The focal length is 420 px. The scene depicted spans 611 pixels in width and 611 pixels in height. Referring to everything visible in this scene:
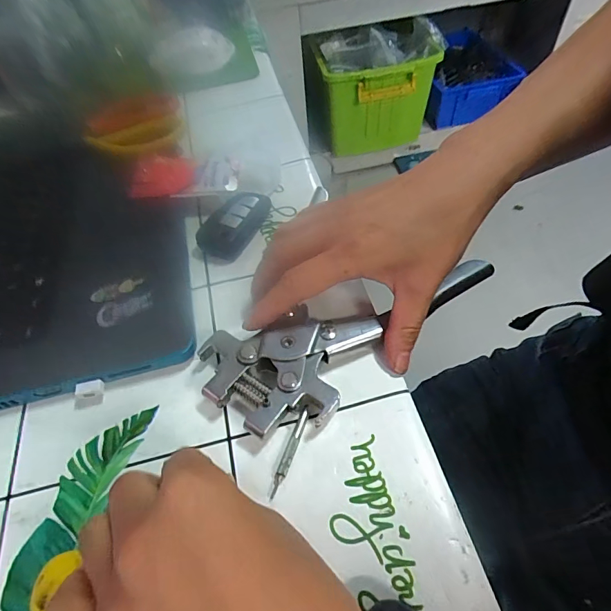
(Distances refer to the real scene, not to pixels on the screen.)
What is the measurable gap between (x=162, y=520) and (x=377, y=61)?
1364mm

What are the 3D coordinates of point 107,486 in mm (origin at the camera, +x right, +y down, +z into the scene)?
(-105, 95, 221)

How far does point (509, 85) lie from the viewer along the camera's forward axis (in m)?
1.400

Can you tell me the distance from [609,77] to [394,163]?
134.5 centimetres

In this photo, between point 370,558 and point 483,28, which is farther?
point 483,28

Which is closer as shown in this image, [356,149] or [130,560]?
[130,560]

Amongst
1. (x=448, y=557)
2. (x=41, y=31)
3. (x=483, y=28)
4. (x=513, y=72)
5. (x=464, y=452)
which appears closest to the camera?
(x=448, y=557)

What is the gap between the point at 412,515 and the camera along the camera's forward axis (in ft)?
0.661

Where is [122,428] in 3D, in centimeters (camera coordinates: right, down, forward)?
(-10.6, 7.1, 24.1)

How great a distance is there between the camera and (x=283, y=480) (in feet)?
0.709

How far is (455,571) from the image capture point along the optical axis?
0.187m

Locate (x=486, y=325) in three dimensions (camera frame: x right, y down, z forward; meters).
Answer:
(0.204, 0.023, 0.472)

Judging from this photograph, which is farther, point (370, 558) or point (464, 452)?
point (464, 452)

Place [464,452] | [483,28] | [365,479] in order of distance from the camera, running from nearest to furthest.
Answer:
[365,479] → [464,452] → [483,28]

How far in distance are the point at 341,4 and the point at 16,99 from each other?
93.2cm

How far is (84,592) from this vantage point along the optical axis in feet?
0.474

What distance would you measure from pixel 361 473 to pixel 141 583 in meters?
0.119

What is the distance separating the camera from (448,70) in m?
1.343

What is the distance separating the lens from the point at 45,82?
48.1 cm

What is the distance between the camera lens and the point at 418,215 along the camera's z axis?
218 millimetres

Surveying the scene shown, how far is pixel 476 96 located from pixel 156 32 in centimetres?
110.9

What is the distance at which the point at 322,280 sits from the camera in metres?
0.227

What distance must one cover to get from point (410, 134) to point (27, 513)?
4.935 ft
